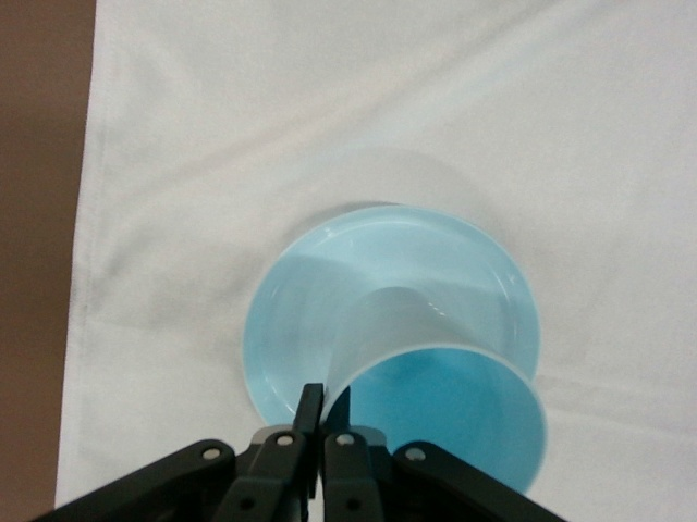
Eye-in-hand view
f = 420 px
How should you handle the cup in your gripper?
Hold it gently by the rim so it doesn't get squashed or slip.

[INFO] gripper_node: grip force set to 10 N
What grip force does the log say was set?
10 N

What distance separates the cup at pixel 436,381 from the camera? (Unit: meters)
0.231m

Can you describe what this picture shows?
A black gripper is at the rim of a cup with a blue inside, over a light blue plate on a white cloth.

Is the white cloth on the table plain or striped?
Plain

